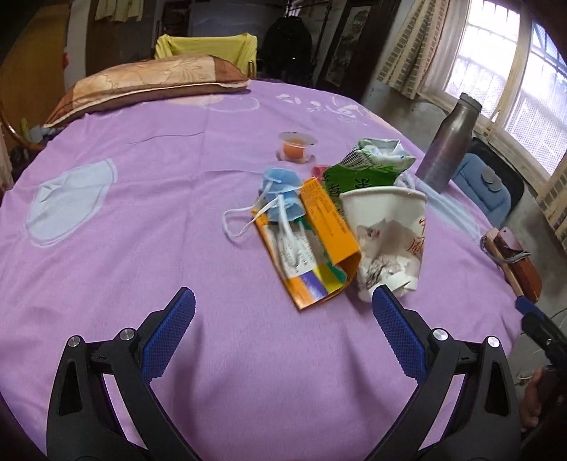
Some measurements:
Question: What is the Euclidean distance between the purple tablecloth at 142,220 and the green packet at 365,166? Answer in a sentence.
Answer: I get 20.8 cm.

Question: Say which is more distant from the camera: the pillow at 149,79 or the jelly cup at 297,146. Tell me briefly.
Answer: the pillow

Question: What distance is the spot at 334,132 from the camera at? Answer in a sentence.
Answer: I'd estimate 42.4 cm.

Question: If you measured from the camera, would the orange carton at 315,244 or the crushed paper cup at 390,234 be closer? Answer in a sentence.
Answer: The crushed paper cup sits closer.

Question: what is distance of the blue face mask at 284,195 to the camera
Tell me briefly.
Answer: Roughly 18.5 cm from the viewpoint.

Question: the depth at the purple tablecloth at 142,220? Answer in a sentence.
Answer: The purple tablecloth at 142,220 sits about 17.7 cm away.

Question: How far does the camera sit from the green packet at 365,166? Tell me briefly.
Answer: 17.0 cm, roughly.

